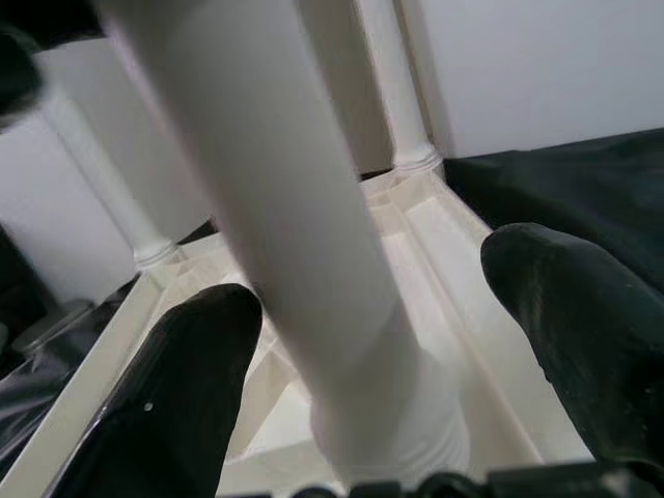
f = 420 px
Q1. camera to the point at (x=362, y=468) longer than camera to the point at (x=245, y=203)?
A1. yes

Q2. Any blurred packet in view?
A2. no

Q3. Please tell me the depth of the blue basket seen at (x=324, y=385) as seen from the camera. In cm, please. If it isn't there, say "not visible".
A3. not visible

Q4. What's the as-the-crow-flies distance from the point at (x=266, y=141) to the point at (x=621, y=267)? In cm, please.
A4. 6.5 centimetres

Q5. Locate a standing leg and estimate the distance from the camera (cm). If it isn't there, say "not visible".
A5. (x=311, y=269), 8.2 centimetres

